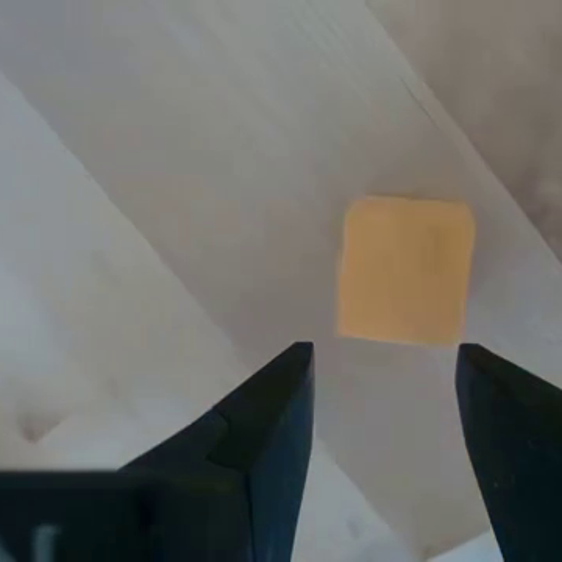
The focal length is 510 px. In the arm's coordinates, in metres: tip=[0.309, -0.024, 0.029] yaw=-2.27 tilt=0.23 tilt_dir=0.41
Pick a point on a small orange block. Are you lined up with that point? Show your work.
Small orange block: pixel (406, 269)
Spot straight below the gripper: (392, 338)
Gap right in the picture ≈ 0.002 m
Gap up in the picture ≈ 0.018 m
Picture right, in the arm's axes = (cos(yaw), sin(yaw)) = (cos(-2.27), sin(-2.27)) = (-0.644, -0.765)
Picture up, in the arm's axes = (-sin(yaw), cos(yaw)) = (0.765, -0.644)
Move = gap right × picture right + gap up × picture up = 0.002 × (-0.644, -0.765) + 0.018 × (0.765, -0.644) = (0.012, -0.013) m
Goal = tip + move = (0.309, -0.024) + (0.012, -0.013) = (0.321, -0.037) m
Distance to move = √(0.012² + (-0.013)²) = 0.018 m
Lined up (within 0.02 m)? 0.018 < 0.02, so yes
